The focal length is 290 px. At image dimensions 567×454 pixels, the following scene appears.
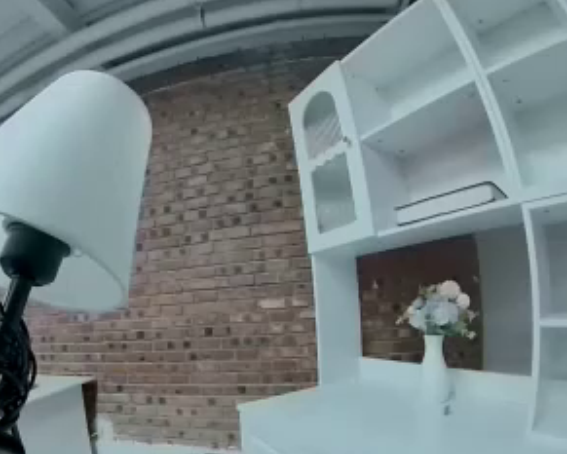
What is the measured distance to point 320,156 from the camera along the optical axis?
111.5cm

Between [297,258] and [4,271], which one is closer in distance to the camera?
[4,271]

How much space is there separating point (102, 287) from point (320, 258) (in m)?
0.978

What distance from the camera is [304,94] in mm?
1201

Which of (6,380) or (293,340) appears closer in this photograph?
(6,380)

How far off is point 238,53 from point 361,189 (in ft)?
4.000

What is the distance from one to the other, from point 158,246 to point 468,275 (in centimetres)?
149.5

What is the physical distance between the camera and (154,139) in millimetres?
1533

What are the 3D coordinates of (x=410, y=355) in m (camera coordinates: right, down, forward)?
(0.601, 0.546, 1.254)

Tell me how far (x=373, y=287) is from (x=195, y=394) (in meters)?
0.980

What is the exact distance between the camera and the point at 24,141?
0.140 metres

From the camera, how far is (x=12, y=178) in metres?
0.122

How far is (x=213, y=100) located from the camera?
158.4cm

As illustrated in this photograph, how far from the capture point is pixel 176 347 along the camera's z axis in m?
1.261

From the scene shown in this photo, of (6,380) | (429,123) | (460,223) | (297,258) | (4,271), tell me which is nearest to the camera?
(6,380)

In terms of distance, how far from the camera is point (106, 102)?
198mm

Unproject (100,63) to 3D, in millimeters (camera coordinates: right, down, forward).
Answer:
(-971, -1017, 1483)
